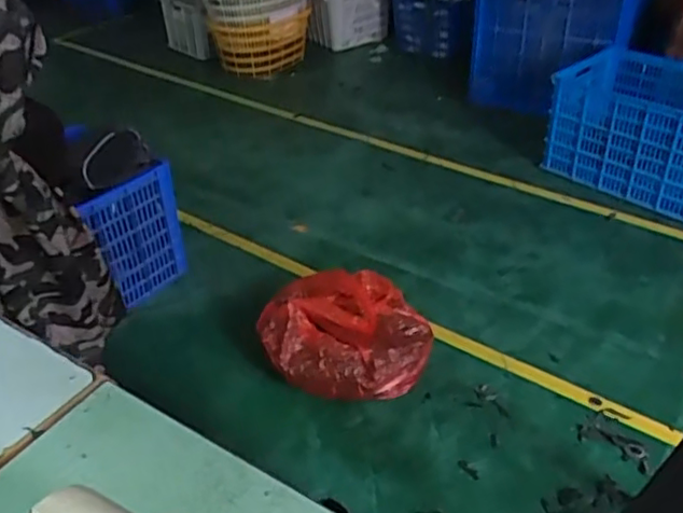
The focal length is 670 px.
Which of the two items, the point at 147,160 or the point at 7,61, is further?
the point at 147,160

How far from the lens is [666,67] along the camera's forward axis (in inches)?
85.43

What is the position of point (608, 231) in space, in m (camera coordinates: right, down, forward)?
(0.818, -0.078, 2.053)

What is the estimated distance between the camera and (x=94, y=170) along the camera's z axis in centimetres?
174.1

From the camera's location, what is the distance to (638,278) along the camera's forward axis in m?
1.852

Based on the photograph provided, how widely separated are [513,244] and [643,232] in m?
0.384

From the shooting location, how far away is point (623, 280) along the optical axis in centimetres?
185.7

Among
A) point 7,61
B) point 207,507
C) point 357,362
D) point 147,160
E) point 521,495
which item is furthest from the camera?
point 147,160

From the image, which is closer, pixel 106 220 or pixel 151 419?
pixel 151 419

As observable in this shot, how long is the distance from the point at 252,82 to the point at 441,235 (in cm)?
118.5

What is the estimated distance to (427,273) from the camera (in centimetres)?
197.1

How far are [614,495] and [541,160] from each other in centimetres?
122.0

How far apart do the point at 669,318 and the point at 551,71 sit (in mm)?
991

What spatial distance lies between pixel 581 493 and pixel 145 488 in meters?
1.054

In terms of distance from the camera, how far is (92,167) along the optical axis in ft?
5.679

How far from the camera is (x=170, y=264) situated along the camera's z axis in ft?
6.439

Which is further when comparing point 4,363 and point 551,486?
point 551,486

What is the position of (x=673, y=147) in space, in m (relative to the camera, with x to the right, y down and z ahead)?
(0.957, -0.315, 1.928)

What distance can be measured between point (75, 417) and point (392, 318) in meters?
1.061

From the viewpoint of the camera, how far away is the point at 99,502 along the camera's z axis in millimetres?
474

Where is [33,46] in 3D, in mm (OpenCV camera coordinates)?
(-433, -295, 942)

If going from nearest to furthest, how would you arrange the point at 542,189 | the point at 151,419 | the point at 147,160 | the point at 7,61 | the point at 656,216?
the point at 151,419
the point at 7,61
the point at 147,160
the point at 656,216
the point at 542,189

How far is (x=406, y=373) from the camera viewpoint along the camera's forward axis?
162.3cm
